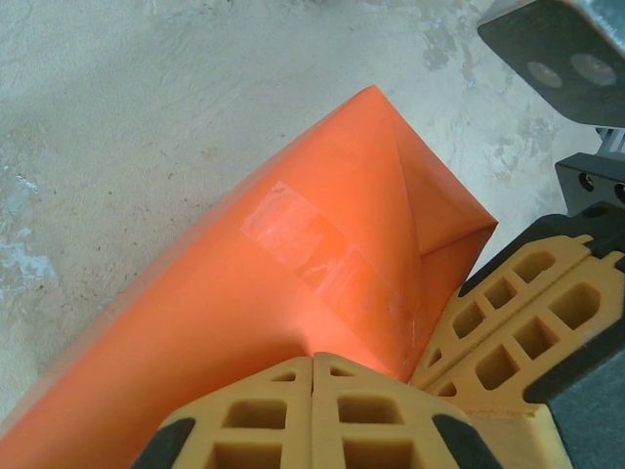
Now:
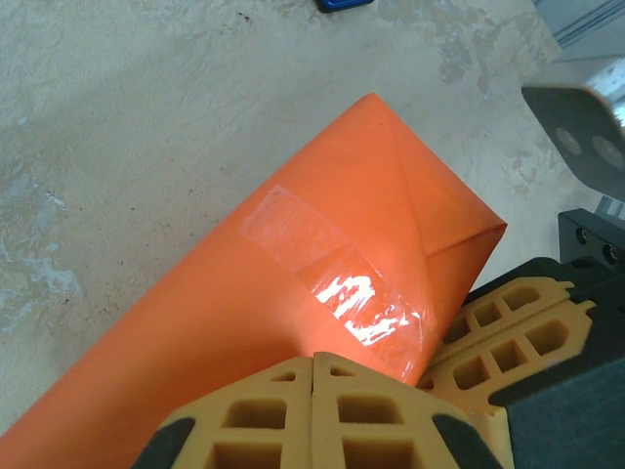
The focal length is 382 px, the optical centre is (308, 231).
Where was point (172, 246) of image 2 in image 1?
[151, 231]
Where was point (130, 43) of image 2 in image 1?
[105, 20]
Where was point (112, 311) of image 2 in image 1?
[90, 297]
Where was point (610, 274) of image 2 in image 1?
moved
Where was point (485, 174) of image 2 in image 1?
[468, 161]
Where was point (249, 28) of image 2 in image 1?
[230, 9]
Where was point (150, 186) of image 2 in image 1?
[128, 169]
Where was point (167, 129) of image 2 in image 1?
[145, 111]
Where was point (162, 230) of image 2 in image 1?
[141, 214]
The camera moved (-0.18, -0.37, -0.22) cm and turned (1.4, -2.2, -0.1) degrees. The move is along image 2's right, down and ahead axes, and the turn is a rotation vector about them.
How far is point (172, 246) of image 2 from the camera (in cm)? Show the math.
Match in image 1: (151, 231)
Lens distortion: small
With the camera's turn undone = (151, 231) rotated by (-1.4, 2.2, 0.1) degrees = (168, 240)
Disparity in y = 240 − 246 = -6 px, too small to triangulate
Depth ≈ 22.9 cm
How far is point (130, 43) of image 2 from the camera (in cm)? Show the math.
Match in image 1: (105, 20)
Lens distortion: small
With the camera's turn undone = (105, 20) rotated by (-1.4, 2.2, 0.1) degrees = (126, 36)
Disparity in y = 36 − 43 = -7 px, too small to triangulate
Depth ≈ 23.8 cm
